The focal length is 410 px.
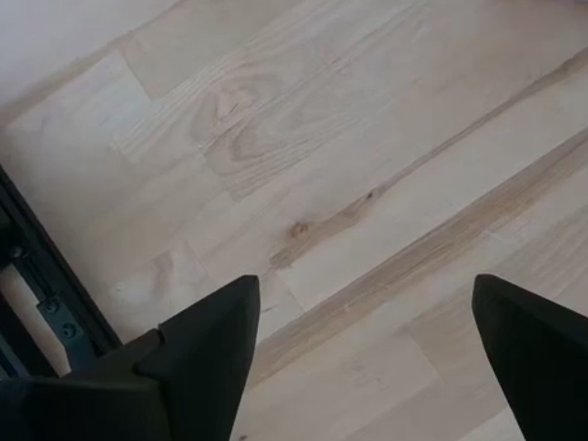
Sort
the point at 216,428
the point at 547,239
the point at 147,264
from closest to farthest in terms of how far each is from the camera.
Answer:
the point at 216,428, the point at 547,239, the point at 147,264

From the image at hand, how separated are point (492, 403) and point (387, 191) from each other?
17.5 centimetres

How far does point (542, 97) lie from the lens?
0.28 metres

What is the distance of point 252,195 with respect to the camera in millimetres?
304

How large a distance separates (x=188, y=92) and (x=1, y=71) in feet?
0.46

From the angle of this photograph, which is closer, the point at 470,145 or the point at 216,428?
the point at 216,428

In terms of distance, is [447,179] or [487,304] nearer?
[487,304]

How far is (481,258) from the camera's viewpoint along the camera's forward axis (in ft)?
0.94

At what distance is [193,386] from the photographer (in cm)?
6.9

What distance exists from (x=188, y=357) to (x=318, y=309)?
0.24 meters

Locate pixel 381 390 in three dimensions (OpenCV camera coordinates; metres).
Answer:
(0.065, 0.126, 0.298)

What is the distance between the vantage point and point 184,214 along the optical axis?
1.017ft

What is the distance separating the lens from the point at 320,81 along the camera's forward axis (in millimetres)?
294

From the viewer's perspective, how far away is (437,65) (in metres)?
0.28

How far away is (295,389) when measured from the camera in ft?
1.00

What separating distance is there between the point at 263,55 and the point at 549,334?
276 mm

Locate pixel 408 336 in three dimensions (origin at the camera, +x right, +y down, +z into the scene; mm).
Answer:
(84, 85, 294)

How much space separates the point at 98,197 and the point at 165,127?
7.2cm

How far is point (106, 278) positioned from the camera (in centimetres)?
31.9

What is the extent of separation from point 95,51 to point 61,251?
0.488 feet

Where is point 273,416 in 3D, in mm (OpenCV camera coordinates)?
(-15, 147, 309)

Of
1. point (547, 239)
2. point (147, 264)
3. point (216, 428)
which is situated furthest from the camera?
point (147, 264)

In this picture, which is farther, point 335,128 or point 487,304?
point 335,128
